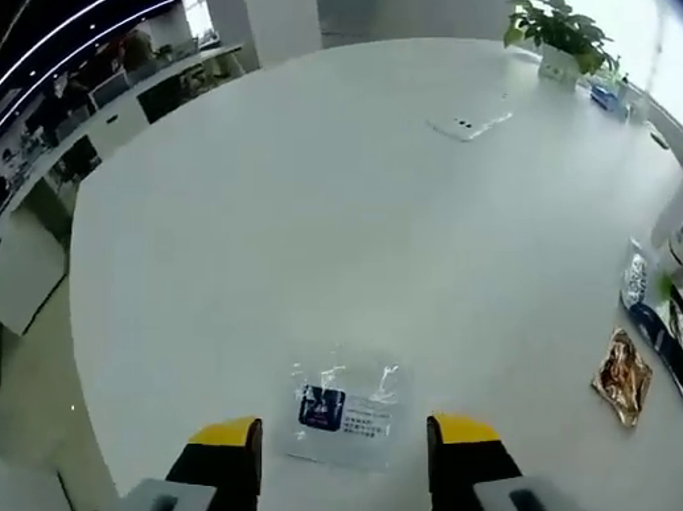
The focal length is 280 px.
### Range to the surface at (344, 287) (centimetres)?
It's about 17.4 cm away.

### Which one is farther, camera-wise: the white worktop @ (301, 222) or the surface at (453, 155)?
It's the surface at (453, 155).

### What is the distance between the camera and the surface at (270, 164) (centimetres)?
27.0 cm from the camera.

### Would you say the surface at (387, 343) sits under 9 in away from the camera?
Yep.

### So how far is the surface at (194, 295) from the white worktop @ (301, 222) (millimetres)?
About 98 mm.

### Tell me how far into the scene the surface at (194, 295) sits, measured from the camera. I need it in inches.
Approximately 7.2 in.

